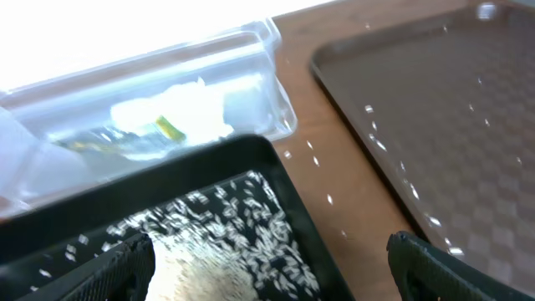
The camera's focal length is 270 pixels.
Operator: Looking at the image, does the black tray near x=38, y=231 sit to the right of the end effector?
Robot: No.
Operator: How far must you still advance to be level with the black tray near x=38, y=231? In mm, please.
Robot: 100 mm.
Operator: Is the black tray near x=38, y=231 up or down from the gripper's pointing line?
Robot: Down.
